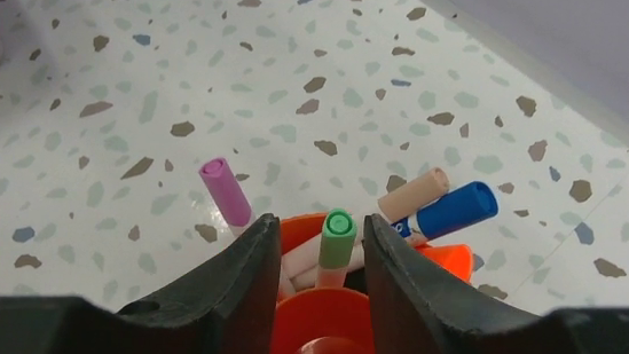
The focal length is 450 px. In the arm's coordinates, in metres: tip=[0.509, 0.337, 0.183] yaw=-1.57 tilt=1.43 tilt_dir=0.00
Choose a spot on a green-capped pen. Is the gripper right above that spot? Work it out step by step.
Green-capped pen: at (339, 227)
Spot straight below the gripper: (320, 236)
Error right in the picture ≈ 0.007 m
Error up in the picture ≈ 0.002 m
Picture right, in the arm's axes = (cos(yaw), sin(yaw)) = (cos(-1.57), sin(-1.57)) = (0.001, -1.000)
Picture up, in the arm's axes = (-sin(yaw), cos(yaw)) = (1.000, 0.001)
Move = error right × picture right + error up × picture up = 0.007 × (0.001, -1.000) + 0.002 × (1.000, 0.001) = (0.002, -0.007) m
Goal = tip + move = (0.509, 0.337) + (0.002, -0.007) = (0.511, 0.330) m
Distance to move = √(0.002² + (-0.007)²) = 0.007 m
Lined up (within 0.02 m)? 0.007 < 0.02, so yes
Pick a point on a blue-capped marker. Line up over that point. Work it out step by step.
Blue-capped marker: at (471, 204)
Spot straight below the gripper: (320, 236)
Error right in the picture ≈ 0.059 m
Error up in the picture ≈ 0.019 m
Picture right, in the arm's axes = (cos(yaw), sin(yaw)) = (cos(-1.57), sin(-1.57)) = (0.001, -1.000)
Picture up, in the arm's axes = (-sin(yaw), cos(yaw)) = (1.000, 0.001)
Move = error right × picture right + error up × picture up = 0.059 × (0.001, -1.000) + 0.019 × (1.000, 0.001) = (0.019, -0.059) m
Goal = tip + move = (0.509, 0.337) + (0.019, -0.059) = (0.528, 0.278) m
Distance to move = √(0.019² + (-0.059)²) = 0.062 m
Lined up to begin with (within 0.02 m)? 0.062 ≥ 0.02, so no
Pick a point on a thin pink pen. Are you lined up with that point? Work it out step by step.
Thin pink pen: at (219, 180)
Spot straight below the gripper: (320, 236)
Error right in the picture ≈ -0.041 m
Error up in the picture ≈ 0.029 m
Picture right, in the arm's axes = (cos(yaw), sin(yaw)) = (cos(-1.57), sin(-1.57)) = (0.001, -1.000)
Picture up, in the arm's axes = (-sin(yaw), cos(yaw)) = (1.000, 0.001)
Move = error right × picture right + error up × picture up = -0.041 × (0.001, -1.000) + 0.029 × (1.000, 0.001) = (0.029, 0.041) m
Goal = tip + move = (0.509, 0.337) + (0.029, 0.041) = (0.538, 0.378) m
Distance to move = √(0.029² + 0.041²) = 0.050 m
Lined up (within 0.02 m)? 0.050 ≥ 0.02, so no
